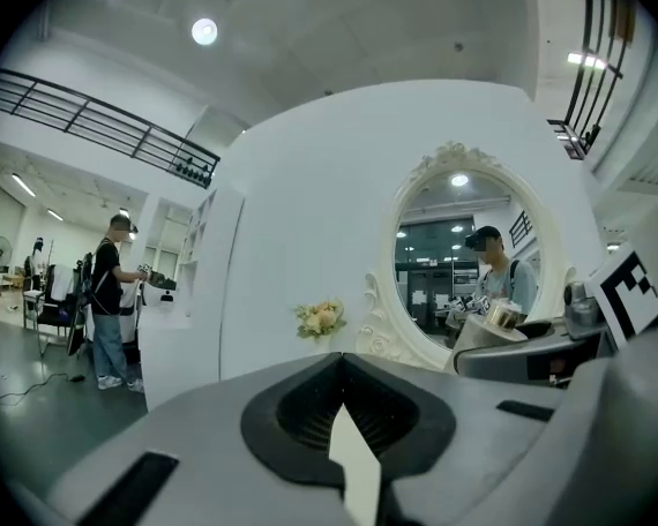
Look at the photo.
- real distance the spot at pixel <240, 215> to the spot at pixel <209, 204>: 297 millimetres
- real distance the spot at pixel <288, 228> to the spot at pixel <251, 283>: 440 millimetres
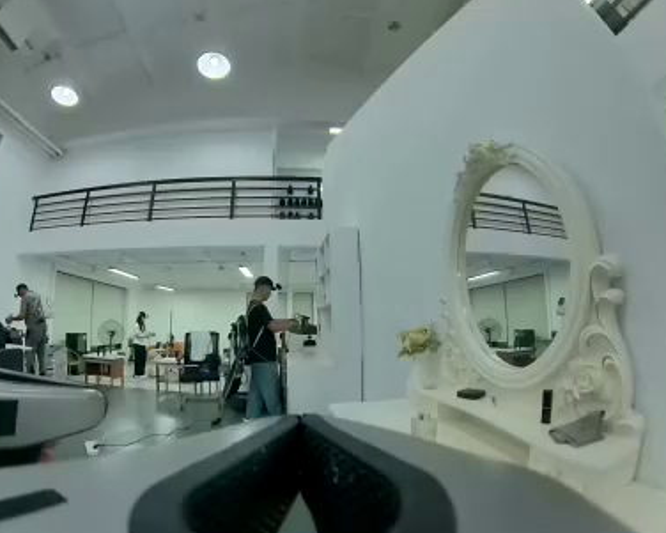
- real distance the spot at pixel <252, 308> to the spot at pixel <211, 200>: 2792 millimetres
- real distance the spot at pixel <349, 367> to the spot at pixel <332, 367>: 144 millimetres
